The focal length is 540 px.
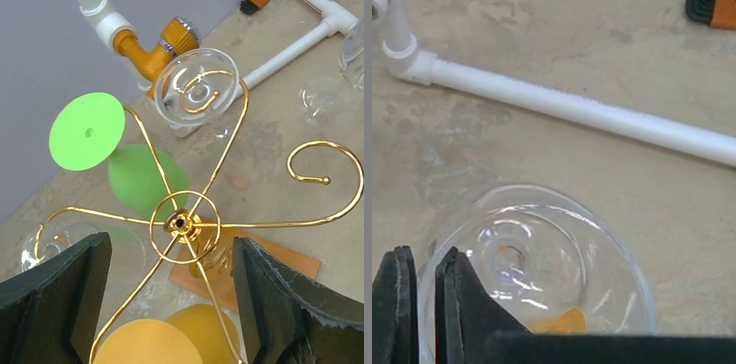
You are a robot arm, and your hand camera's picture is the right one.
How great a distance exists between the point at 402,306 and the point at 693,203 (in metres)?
0.438

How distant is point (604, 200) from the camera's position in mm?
509

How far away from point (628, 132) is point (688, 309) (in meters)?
0.159

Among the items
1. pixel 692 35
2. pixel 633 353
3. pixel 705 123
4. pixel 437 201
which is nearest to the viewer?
pixel 633 353

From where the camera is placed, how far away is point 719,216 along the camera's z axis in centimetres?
51.5

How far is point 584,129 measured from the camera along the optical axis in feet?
1.753

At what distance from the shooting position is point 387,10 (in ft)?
1.421

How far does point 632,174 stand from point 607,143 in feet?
0.122

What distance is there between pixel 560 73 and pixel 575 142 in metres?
0.079

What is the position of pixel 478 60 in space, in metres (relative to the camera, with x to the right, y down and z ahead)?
(-0.079, -0.127, 0.554)

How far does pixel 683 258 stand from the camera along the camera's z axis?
0.496 meters

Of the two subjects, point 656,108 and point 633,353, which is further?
point 656,108

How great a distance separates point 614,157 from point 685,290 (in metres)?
0.131

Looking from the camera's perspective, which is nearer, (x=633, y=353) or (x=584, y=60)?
(x=633, y=353)

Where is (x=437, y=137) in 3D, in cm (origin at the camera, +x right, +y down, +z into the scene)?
(-11.4, -4.4, 51.5)

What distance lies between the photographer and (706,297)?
486 millimetres

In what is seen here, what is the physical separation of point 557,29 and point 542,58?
0.042 m

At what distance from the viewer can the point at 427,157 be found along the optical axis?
1.657ft

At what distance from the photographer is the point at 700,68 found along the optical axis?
1.890 feet

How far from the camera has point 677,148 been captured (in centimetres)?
51.6

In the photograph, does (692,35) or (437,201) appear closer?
(437,201)

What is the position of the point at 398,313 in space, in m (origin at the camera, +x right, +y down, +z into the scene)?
(-0.030, 0.026, 0.102)

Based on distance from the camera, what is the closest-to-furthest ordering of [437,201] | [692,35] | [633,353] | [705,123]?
[633,353]
[437,201]
[705,123]
[692,35]
